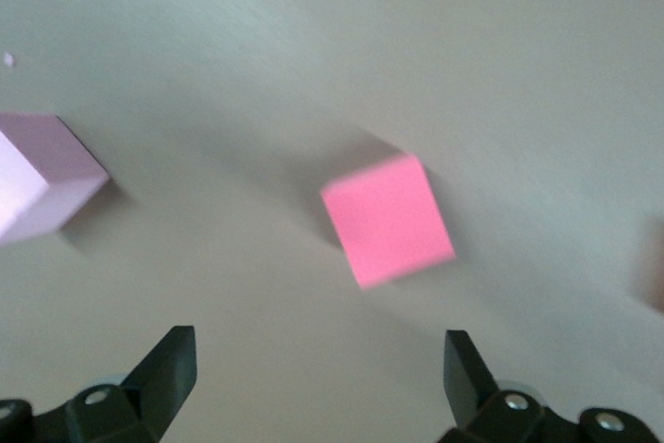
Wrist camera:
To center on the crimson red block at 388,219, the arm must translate right.
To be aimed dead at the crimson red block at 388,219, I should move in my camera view up.
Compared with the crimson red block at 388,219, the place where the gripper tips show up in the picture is lower.
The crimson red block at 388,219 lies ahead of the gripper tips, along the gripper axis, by 8.8 centimeters.
